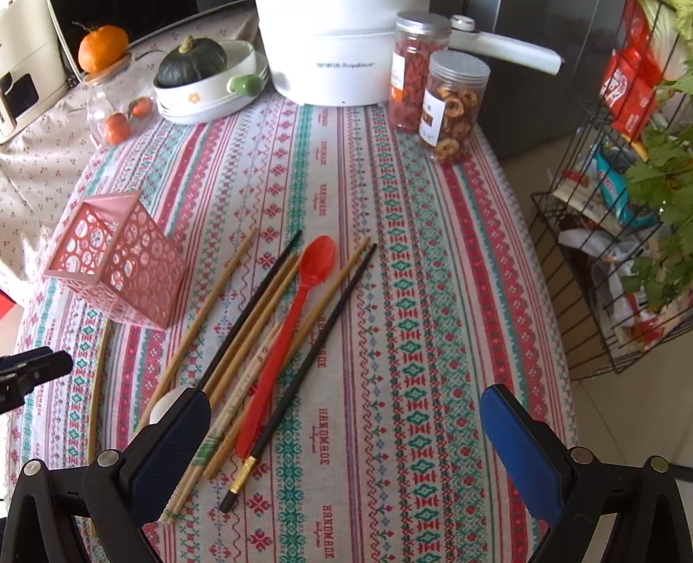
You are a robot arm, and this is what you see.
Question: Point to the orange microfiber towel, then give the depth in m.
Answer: There isn't an orange microfiber towel in this view.

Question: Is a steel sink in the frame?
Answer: No.

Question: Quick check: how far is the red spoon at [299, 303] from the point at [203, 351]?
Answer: 0.090m.

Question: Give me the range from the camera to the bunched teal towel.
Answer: I can't find the bunched teal towel in this picture.

